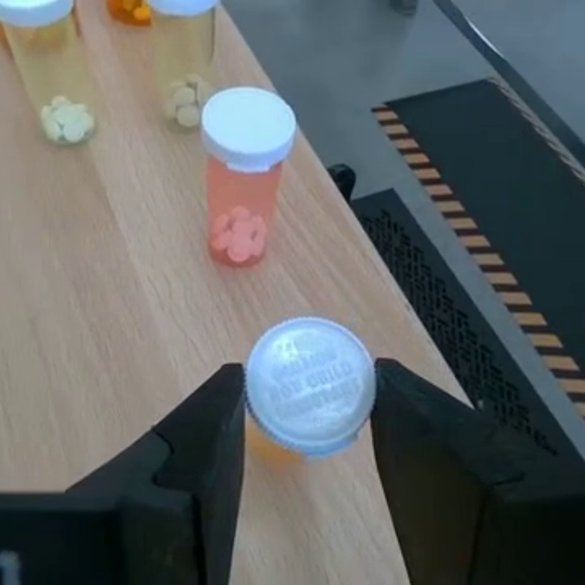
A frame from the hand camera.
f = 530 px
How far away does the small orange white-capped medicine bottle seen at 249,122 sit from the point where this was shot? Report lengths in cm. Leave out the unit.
14.7
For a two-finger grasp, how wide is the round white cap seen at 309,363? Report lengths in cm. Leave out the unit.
2.5
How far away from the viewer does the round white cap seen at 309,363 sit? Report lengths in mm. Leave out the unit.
104
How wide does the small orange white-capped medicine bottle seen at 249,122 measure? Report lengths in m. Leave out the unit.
0.023
